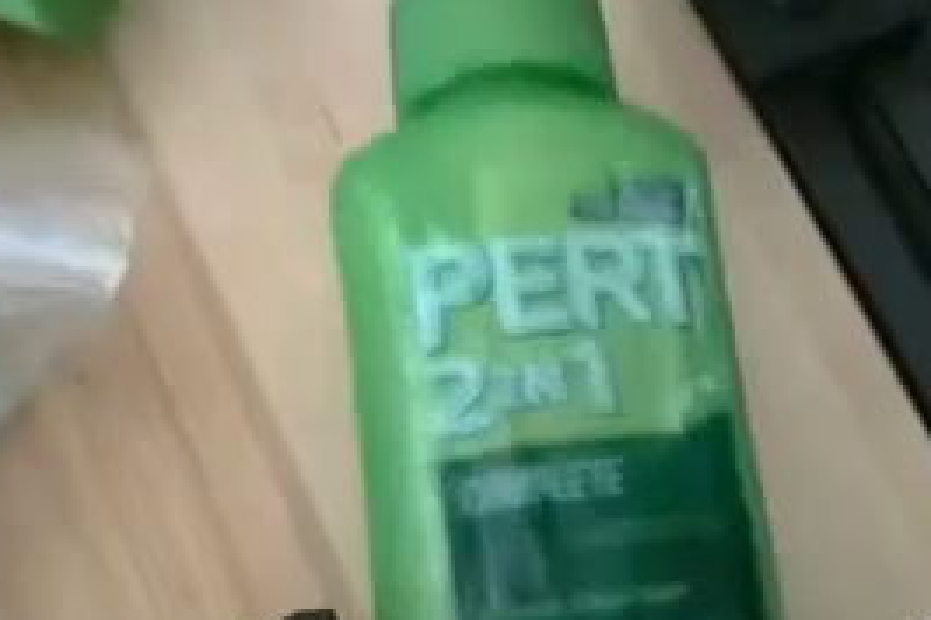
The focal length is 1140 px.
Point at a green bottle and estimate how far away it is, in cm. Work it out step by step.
Location: (582, 492)
Opposite edges: (369, 522), (752, 452)
Apparent size = √((752 - 369)² + (522 - 452)²) = 389 px
Actual size ≈ 3.4 cm
Depth = focal length · actual size / apparent size = 1140 · 3.4 / 389 = 10.0 cm
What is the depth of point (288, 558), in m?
0.120
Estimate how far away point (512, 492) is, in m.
0.094
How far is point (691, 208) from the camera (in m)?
0.103
